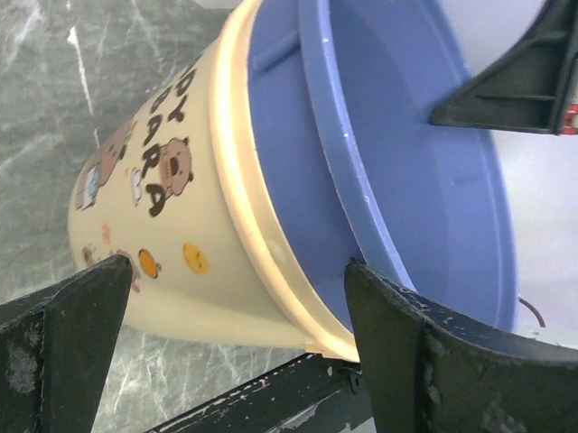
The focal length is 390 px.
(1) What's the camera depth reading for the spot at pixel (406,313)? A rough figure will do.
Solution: Somewhere near 9 cm.
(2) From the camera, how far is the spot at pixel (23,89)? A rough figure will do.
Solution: It's roughly 36 cm from the lens.
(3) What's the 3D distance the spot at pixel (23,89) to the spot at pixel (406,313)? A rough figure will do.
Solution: I get 42 cm.
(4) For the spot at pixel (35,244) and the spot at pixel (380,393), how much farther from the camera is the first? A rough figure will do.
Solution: The gap is 23 cm.
